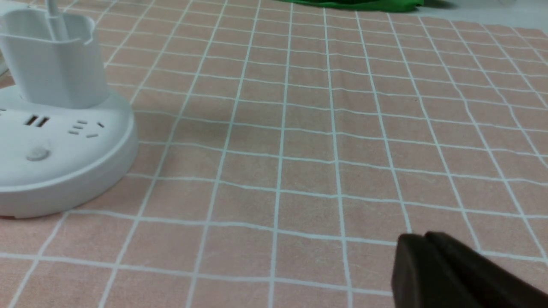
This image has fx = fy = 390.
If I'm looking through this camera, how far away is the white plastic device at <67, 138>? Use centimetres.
27.7cm
